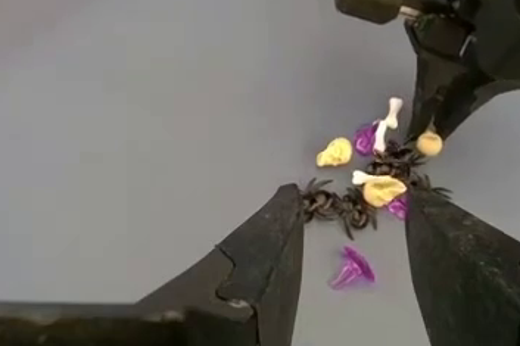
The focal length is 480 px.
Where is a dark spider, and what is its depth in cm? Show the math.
Position in the image: (323, 202)
Edge pixels: (319, 181), (322, 219)
Span in pixels = √((322 - 319)² + (219 - 181)²) = 38 px
Physical span ≈ 2.4 cm
Distance = focal length × physical span / span in pixels = 480 × 2.4 / 38 = 30.3 cm
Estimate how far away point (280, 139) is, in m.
0.29
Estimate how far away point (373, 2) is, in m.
0.25
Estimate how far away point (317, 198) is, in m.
0.28
